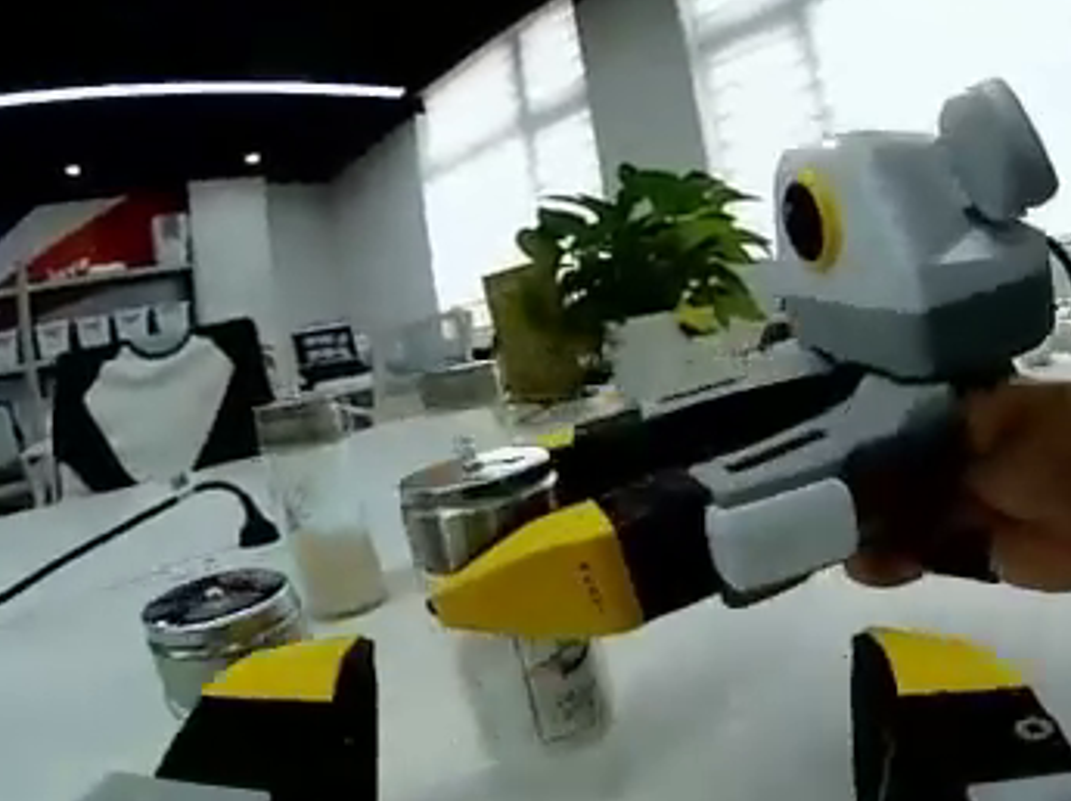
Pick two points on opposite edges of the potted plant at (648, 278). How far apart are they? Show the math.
True size: about 34.7 cm
Endpoints: (550, 319), (756, 233)
Size in the image = sqrt((756 - 550)^2 + (319 - 233)^2) = 223 px
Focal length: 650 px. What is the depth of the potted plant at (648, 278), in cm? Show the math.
Distance from the camera = focal length * true size / size in the image = 650 * 34.7 / 223 = 101.1 cm
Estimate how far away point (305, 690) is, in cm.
8.6
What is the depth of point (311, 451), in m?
0.32
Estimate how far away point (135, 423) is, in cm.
93.8
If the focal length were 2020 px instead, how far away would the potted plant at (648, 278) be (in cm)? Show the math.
Distance from the camera = focal length * true size / size in the image = 2020 * 34.7 / 223 = 314.3 cm
